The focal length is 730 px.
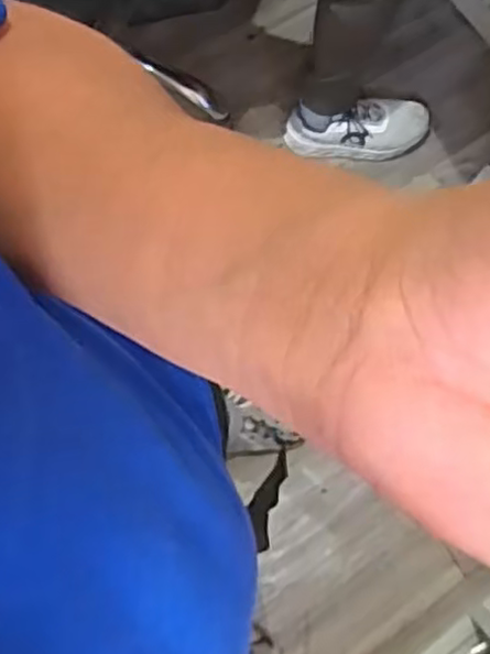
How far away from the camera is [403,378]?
0.14 m

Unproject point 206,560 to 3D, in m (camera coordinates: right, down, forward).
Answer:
(-0.012, 0.083, 0.303)

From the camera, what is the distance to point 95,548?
237mm

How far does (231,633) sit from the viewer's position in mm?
322

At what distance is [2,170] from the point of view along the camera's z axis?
0.795 ft

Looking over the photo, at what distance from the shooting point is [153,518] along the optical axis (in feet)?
0.88

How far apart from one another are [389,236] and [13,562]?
12.7 centimetres

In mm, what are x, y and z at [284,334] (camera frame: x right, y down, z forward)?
(9, 1, 157)

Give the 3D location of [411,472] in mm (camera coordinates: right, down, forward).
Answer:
(32, 27, 145)

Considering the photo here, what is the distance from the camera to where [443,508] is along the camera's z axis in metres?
0.15

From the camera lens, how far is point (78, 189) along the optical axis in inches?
8.44

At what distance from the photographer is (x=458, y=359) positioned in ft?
0.44

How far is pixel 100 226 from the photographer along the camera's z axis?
0.678 ft
